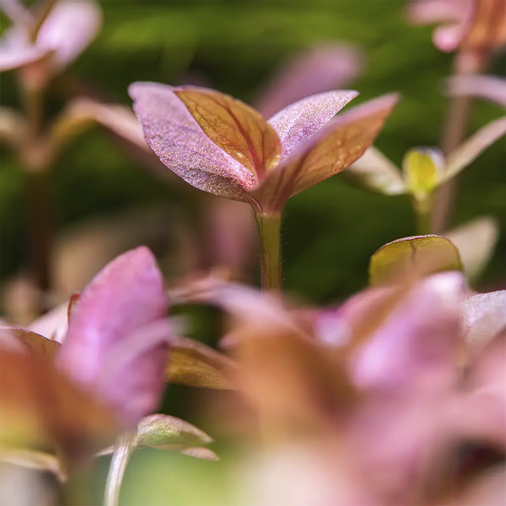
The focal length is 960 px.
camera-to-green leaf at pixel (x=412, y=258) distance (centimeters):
8.6
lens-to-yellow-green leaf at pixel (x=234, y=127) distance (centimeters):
8.3
